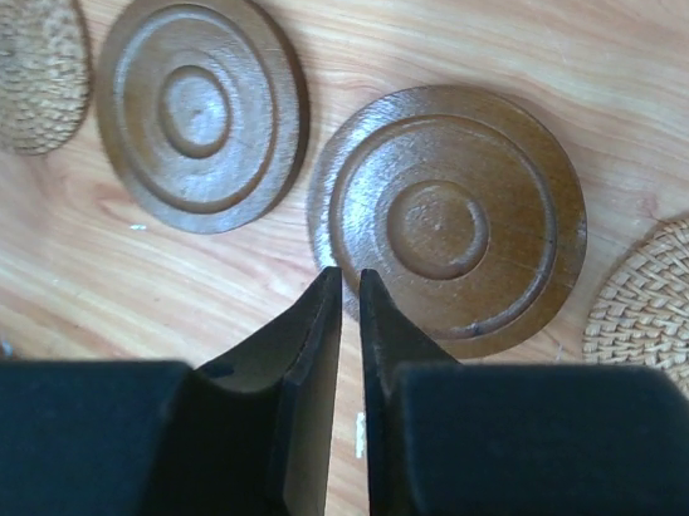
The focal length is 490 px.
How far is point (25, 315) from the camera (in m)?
0.308
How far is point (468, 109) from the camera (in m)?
0.175
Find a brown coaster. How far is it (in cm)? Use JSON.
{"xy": [443, 188], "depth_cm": 18.7}
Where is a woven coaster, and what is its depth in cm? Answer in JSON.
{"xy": [29, 40], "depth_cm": 24.6}
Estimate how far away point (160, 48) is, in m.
0.215
